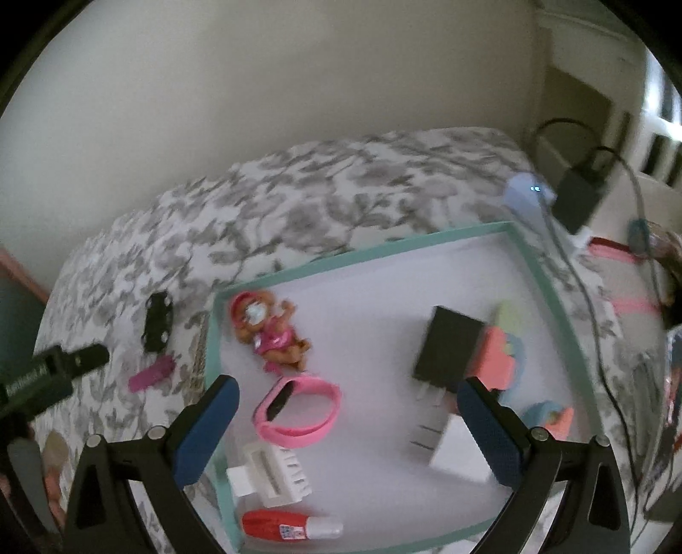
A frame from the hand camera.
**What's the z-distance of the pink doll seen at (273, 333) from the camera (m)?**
Approx. 0.196 metres

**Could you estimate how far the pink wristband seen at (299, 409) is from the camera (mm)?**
Approx. 189 millimetres

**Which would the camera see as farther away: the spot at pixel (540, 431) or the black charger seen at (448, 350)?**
The black charger seen at (448, 350)

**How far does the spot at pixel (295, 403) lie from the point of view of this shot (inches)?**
Approx. 7.6 inches

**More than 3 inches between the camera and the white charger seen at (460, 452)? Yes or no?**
Yes

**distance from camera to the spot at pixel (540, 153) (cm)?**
Approx. 34.0 centimetres

